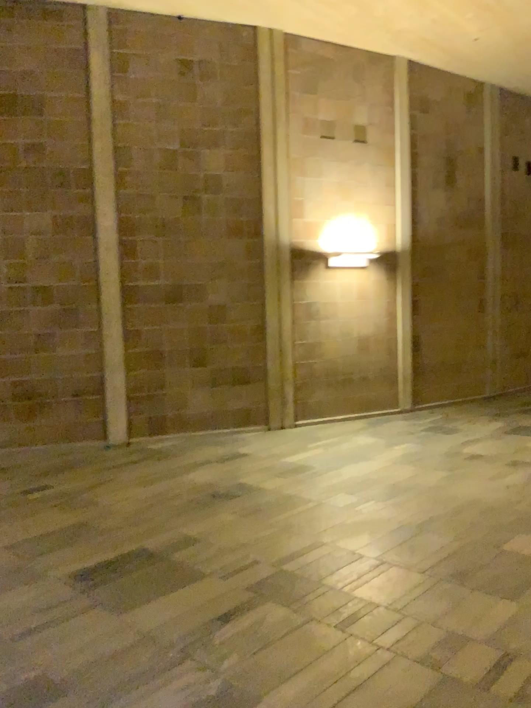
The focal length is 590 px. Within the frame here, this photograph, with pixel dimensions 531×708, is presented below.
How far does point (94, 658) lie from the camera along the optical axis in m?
2.50

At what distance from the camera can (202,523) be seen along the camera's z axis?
405 centimetres

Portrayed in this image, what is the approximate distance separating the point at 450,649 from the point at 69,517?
2.77 meters

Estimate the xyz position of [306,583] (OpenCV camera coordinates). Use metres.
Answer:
(0.23, 1.25, 3.12)

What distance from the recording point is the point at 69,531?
3943mm

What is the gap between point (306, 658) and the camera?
245cm

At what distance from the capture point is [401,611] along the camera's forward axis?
110 inches

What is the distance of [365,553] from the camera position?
11.4 ft

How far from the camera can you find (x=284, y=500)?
445 cm

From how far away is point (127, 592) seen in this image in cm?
308

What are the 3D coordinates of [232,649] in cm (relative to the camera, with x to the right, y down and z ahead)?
(-14, 130, 253)

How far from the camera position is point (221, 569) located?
3.32 m

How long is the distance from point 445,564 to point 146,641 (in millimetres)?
1674

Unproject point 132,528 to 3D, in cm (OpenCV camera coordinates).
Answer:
(-89, 123, 398)
